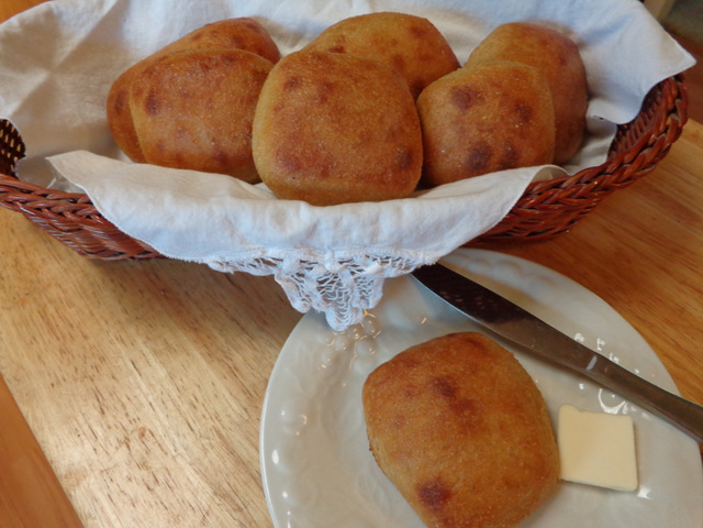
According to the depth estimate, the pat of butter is 11.6 inches from the camera.
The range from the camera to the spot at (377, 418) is 11.6 inches.
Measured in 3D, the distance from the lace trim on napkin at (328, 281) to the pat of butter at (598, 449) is 5.1 inches.
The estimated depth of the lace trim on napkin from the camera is 12.0 inches.
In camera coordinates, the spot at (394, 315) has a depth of 13.4 inches.
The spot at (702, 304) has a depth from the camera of 13.9 inches.
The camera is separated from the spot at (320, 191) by 12.3 inches.
